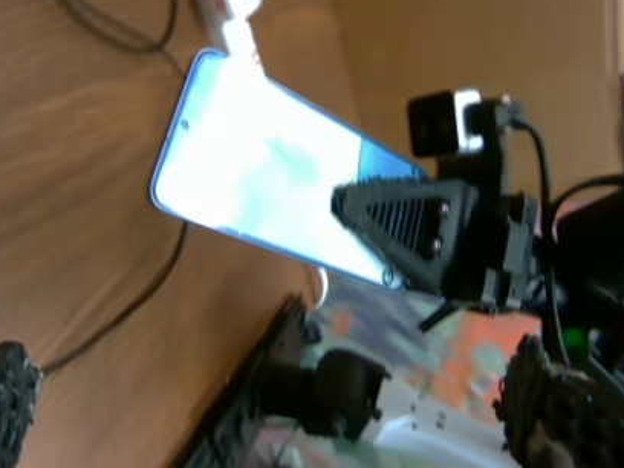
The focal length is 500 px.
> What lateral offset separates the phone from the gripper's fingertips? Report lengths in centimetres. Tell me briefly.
Roughly 0.7 centimetres to the left.
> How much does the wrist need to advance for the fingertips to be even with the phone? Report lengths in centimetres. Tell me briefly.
14.7 centimetres ahead.
